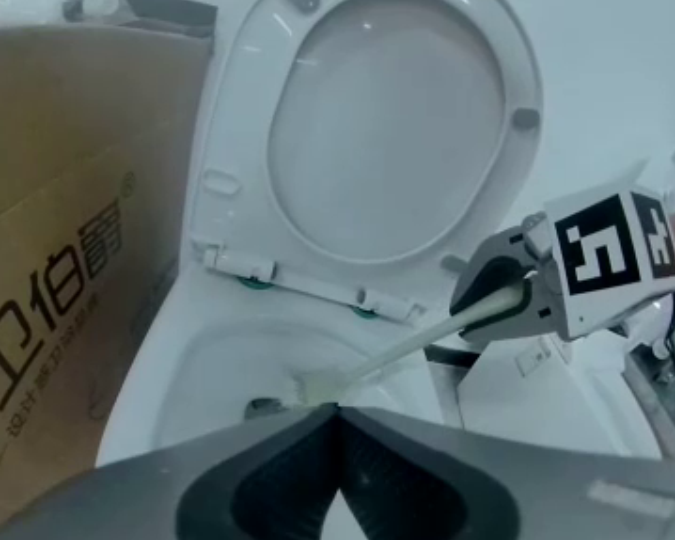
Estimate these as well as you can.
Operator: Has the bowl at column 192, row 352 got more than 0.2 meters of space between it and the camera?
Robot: Yes.
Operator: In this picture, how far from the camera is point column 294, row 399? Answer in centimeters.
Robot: 45.0 centimeters.
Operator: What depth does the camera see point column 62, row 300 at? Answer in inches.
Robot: 8.8 inches.
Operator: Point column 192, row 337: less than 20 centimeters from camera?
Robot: No.
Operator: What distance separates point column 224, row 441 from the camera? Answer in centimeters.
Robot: 7.4 centimeters.
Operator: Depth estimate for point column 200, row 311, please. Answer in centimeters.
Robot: 30.8 centimeters.
